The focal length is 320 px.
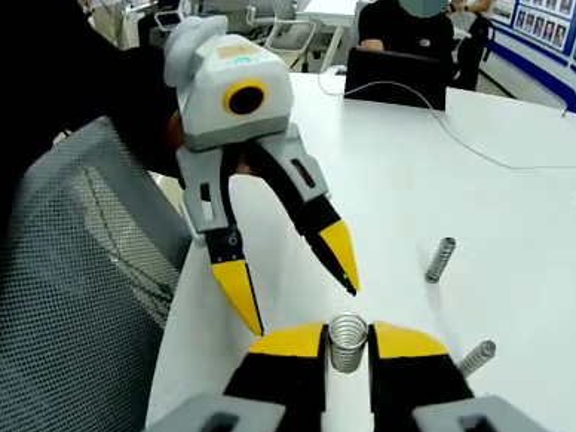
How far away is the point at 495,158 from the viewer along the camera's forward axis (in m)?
0.457

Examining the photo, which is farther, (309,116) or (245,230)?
(309,116)

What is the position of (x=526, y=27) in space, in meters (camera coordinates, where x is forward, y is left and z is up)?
(2.073, -2.384, 1.922)

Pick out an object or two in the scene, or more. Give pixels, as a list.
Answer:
- mesh chair (79,285)

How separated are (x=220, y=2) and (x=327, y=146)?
165.45 inches

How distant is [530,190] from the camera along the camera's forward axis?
387mm

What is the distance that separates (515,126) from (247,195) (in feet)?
1.995

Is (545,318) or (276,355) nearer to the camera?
(276,355)

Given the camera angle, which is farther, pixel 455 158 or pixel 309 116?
pixel 309 116

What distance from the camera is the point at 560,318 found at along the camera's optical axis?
230 millimetres

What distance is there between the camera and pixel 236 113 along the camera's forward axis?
0.666 ft

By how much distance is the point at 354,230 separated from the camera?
347 millimetres

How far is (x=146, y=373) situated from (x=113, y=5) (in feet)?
11.867

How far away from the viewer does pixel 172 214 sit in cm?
33.4

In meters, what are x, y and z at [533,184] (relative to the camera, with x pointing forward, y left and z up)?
(0.397, -0.400, 0.041)

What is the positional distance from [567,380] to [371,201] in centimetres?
31.8

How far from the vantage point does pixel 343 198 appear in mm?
388

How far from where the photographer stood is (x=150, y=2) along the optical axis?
293.6cm
